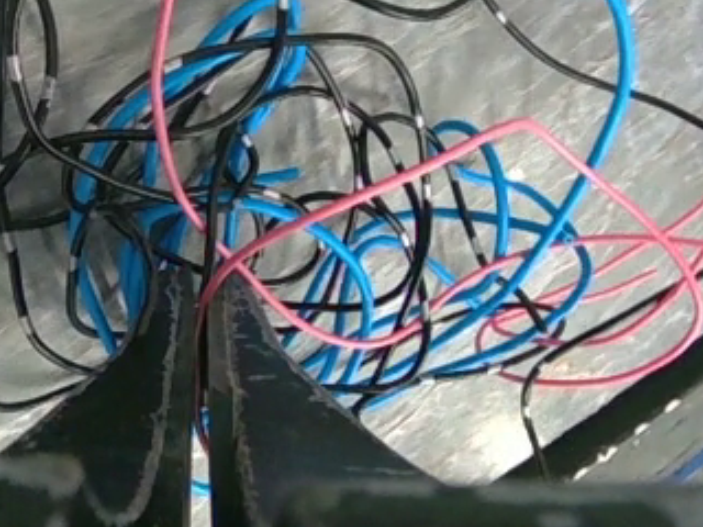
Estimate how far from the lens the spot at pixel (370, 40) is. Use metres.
That's 0.149 m.

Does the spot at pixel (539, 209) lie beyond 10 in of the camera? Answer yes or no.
No

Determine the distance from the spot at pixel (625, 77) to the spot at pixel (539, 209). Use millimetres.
Roughly 43 mm in a straight line.

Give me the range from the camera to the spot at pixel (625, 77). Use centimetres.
It's roughly 17.9 cm from the lens.

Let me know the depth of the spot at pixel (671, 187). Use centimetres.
Around 25.3 cm.

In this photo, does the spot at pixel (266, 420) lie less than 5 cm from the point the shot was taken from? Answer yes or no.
No

